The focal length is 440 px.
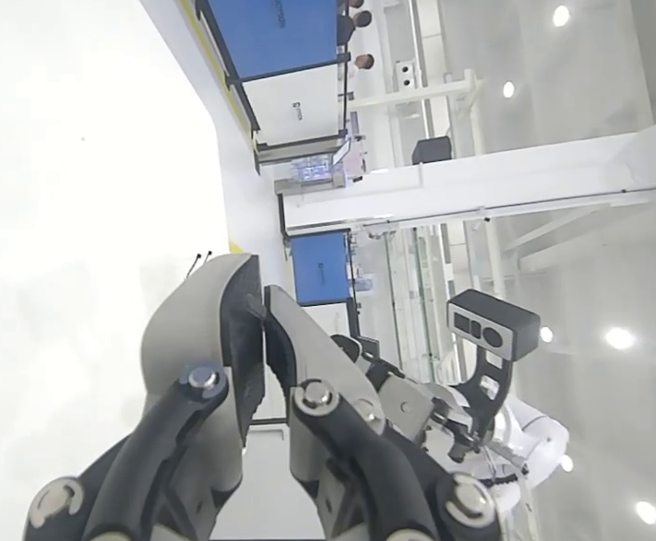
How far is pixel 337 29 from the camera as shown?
8.031ft

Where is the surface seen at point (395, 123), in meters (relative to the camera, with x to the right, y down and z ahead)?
(0.665, -1.503, 4.515)

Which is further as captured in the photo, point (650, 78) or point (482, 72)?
point (482, 72)

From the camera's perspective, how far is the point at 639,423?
3317mm

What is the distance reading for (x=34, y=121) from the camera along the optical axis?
25.5cm

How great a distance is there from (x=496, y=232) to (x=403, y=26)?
229.9cm

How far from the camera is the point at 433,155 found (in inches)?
142.65

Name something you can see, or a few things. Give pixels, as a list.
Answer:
- thin black zip tie (203, 257)

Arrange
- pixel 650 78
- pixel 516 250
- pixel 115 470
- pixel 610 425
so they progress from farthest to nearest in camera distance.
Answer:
pixel 516 250, pixel 610 425, pixel 650 78, pixel 115 470

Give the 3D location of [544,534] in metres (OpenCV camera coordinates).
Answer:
(2.071, 2.552, 4.331)

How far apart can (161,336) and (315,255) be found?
3768 mm

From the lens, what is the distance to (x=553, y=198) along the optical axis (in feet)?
9.87

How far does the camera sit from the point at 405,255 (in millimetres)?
5011

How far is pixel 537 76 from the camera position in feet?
13.00

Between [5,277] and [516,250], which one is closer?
[5,277]

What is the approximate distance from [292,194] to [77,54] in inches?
129.66

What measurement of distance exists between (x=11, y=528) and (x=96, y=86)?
33.5 cm

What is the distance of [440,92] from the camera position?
4444 millimetres
